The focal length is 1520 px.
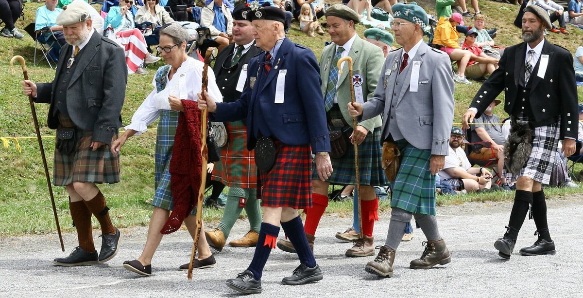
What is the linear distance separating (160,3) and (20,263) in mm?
20725

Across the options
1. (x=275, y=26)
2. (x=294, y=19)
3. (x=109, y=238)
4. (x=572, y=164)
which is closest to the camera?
(x=275, y=26)

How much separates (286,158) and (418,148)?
4.09 ft

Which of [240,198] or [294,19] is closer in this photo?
[240,198]

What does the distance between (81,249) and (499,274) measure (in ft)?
10.9

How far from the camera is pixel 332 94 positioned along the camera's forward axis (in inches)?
509

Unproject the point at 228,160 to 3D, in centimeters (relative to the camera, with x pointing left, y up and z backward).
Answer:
(55, -10, -1320)

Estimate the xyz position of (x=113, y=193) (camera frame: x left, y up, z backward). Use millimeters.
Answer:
(2324, -580, -19781)

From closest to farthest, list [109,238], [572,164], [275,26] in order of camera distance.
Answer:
[275,26]
[109,238]
[572,164]

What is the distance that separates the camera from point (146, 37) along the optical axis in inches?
1137

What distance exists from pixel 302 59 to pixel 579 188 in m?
12.7

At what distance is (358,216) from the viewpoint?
13.9 metres

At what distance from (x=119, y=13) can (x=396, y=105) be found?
1728 cm

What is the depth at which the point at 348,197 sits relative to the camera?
1991cm

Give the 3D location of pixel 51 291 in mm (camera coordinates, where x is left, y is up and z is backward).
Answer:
(1554, -919, -9805)

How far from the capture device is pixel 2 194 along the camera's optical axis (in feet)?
62.1

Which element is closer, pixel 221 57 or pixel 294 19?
pixel 221 57

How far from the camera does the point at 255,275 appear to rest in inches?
387

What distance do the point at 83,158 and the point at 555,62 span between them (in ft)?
12.8

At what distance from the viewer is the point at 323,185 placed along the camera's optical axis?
13.0m

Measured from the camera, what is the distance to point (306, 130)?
10336 mm

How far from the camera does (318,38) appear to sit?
37.2m

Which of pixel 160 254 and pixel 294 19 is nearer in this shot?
pixel 160 254
